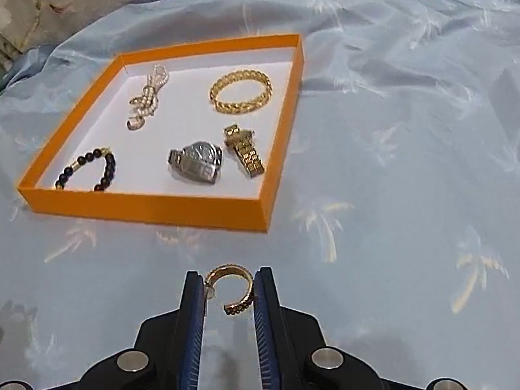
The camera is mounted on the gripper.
**Question:** distance camera the orange box
Answer in a sentence.
**Answer:** The orange box appears at a camera distance of 0.257 m.

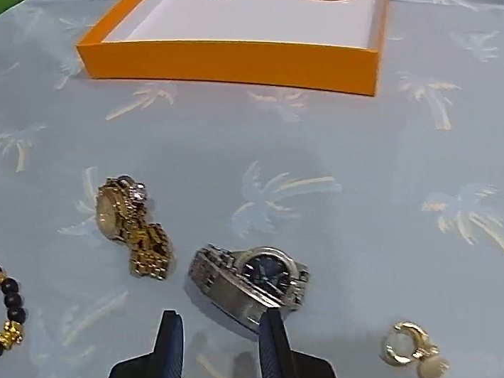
**Question:** distance camera the orange tray
Answer in a sentence.
**Answer:** The orange tray appears at a camera distance of 0.253 m.

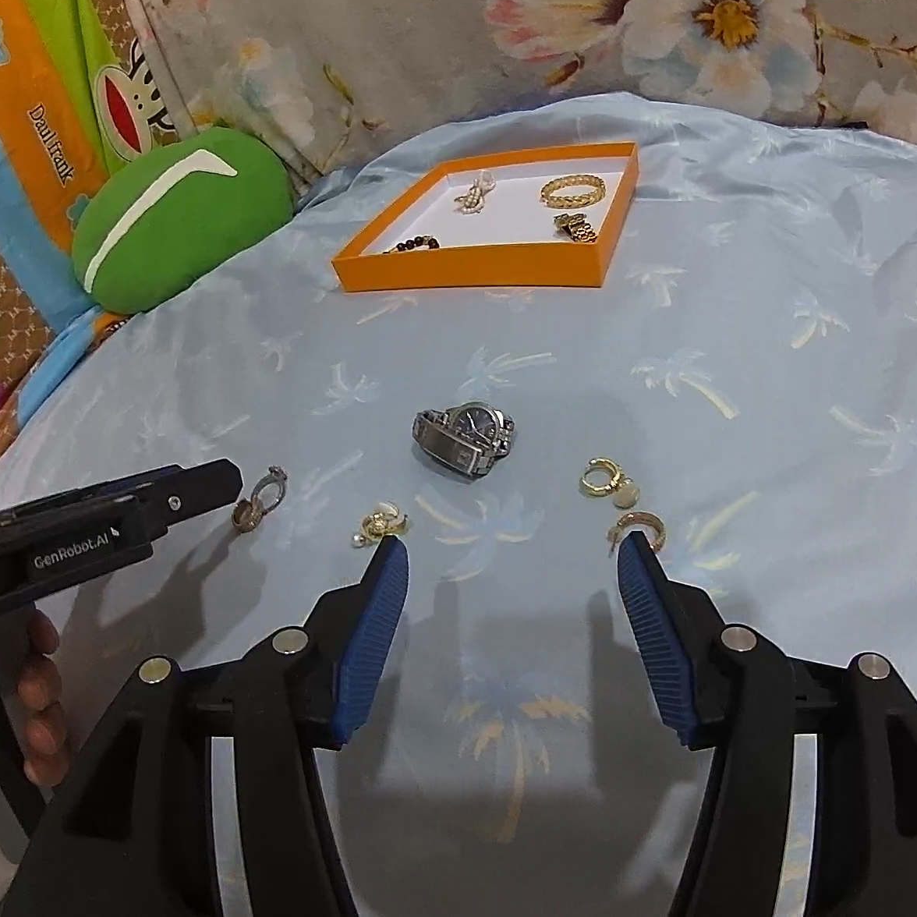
**Question:** distance camera the green cushion
Answer in a sentence.
**Answer:** The green cushion appears at a camera distance of 0.483 m.

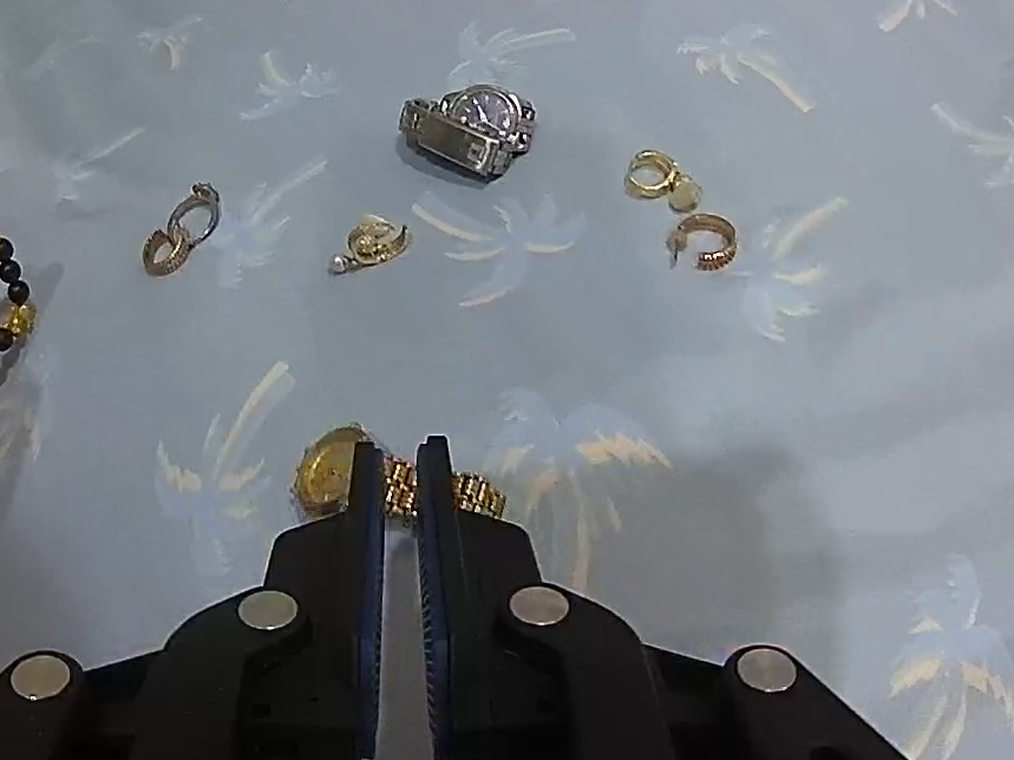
**Question:** distance camera the silver watch
Answer in a sentence.
**Answer:** The silver watch appears at a camera distance of 0.214 m.

